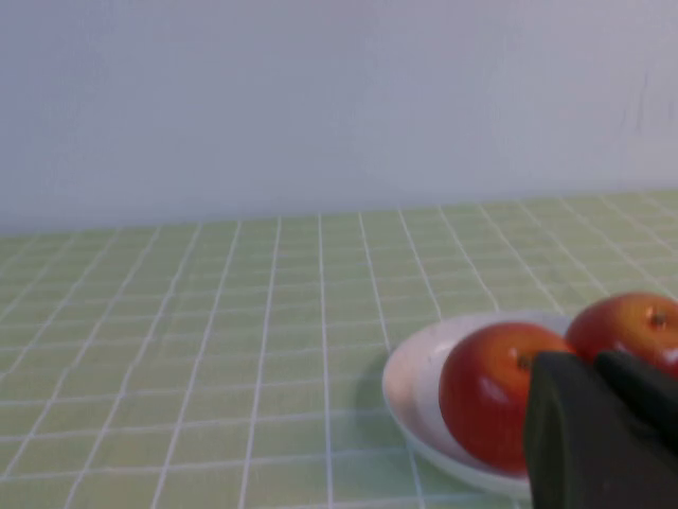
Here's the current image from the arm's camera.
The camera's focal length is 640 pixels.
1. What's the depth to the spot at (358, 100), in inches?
Estimated at 28.0 inches.
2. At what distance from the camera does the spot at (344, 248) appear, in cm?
I'd say 67.1 centimeters.
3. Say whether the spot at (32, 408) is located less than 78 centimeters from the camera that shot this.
Yes
